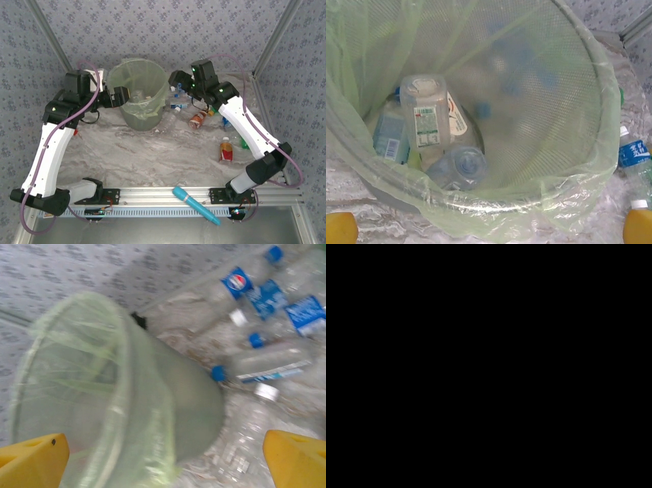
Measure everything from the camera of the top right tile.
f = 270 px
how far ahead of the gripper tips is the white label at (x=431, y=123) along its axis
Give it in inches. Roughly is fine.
9 in

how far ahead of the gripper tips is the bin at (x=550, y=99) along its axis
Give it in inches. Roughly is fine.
9 in

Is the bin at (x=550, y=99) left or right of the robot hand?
right

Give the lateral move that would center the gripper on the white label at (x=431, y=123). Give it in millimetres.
72 mm left

